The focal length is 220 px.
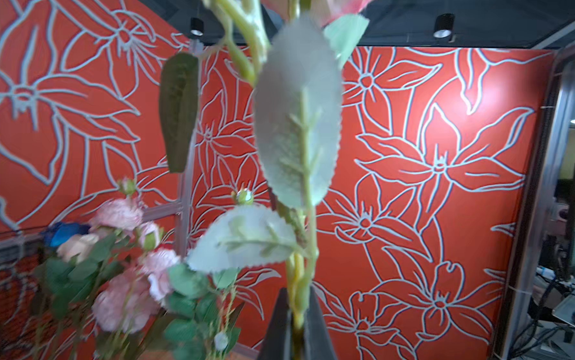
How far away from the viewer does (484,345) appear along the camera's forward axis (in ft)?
1.896

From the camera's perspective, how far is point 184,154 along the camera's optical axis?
9.9 centimetres

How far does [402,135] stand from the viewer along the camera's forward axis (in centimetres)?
59.7

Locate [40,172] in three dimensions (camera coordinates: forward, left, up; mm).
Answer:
(451, 495, 14)

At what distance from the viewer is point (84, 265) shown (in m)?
0.346

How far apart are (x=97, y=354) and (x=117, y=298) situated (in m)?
0.081

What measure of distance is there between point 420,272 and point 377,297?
143mm

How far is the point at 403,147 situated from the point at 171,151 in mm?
632

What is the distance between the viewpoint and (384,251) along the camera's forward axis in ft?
2.084

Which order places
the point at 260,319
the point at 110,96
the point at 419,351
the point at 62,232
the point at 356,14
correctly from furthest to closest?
the point at 260,319 > the point at 419,351 > the point at 110,96 > the point at 62,232 > the point at 356,14

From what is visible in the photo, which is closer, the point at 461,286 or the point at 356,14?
the point at 356,14

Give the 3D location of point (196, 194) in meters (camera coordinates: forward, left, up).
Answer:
(0.819, 0.335, -0.047)

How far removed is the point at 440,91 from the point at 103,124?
2.843 feet

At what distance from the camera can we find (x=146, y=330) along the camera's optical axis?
0.310m

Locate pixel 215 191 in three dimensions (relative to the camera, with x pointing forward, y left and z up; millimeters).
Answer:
(793, 256, -37)

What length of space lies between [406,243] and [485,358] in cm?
34.8

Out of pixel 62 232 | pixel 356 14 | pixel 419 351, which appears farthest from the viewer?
pixel 419 351

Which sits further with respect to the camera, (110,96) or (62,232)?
(110,96)

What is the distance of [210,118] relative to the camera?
2.552ft

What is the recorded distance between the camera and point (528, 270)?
1.682ft

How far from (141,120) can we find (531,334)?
1.145 meters

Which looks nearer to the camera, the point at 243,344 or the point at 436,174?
the point at 436,174

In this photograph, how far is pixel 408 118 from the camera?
0.589 m
